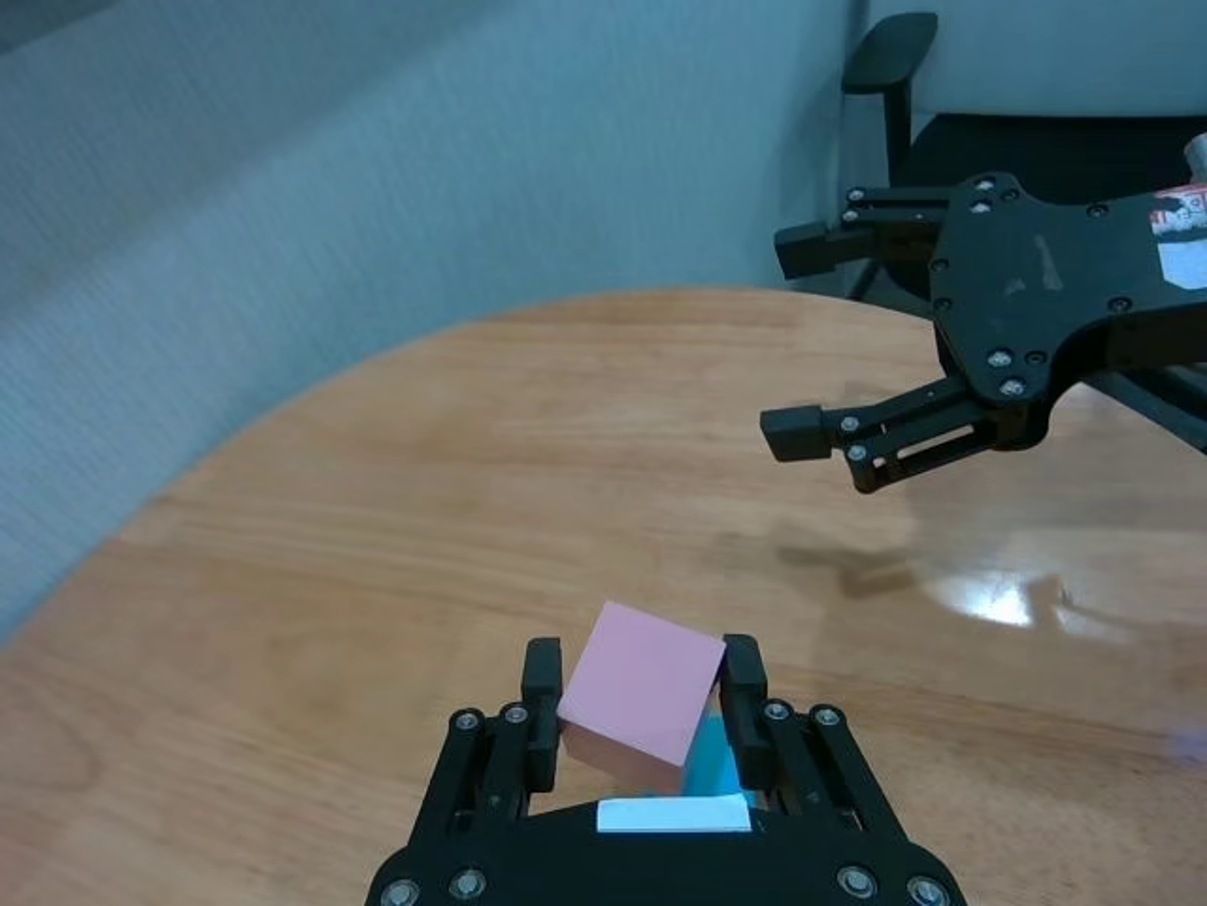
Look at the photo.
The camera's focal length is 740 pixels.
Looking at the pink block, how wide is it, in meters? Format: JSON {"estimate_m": 0.029}
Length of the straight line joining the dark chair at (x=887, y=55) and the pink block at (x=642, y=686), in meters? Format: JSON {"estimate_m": 1.065}
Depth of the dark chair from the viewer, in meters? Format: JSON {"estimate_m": 0.970}
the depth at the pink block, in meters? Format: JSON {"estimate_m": 0.163}
